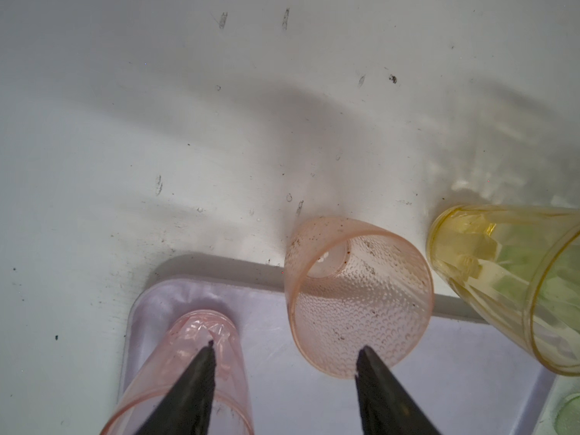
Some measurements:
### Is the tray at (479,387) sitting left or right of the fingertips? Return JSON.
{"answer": "right"}

